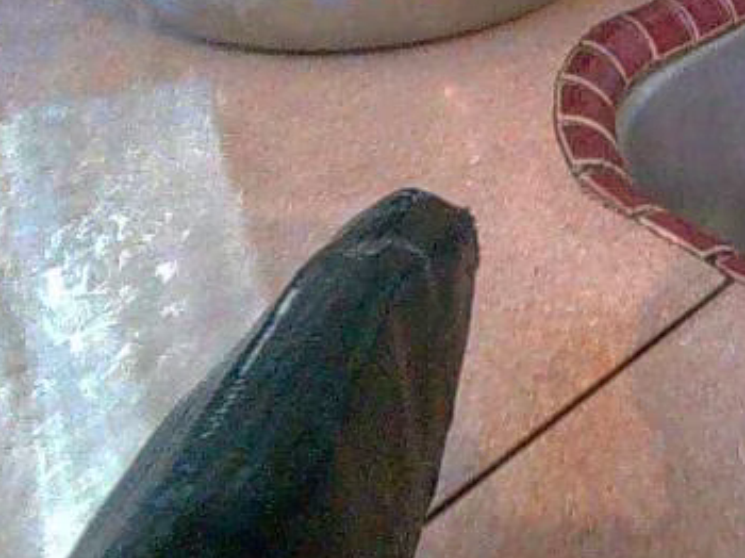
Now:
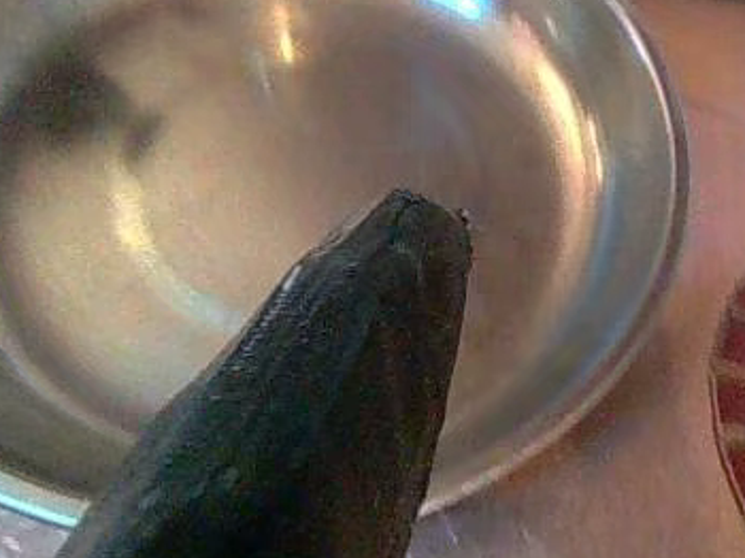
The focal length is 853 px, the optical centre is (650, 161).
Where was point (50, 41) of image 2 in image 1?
out of view
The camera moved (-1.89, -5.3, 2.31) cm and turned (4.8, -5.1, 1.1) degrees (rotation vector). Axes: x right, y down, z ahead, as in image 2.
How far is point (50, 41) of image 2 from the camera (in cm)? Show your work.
In image 1: out of view, so can't triangulate
Estimated depth ≈ 19.9 cm
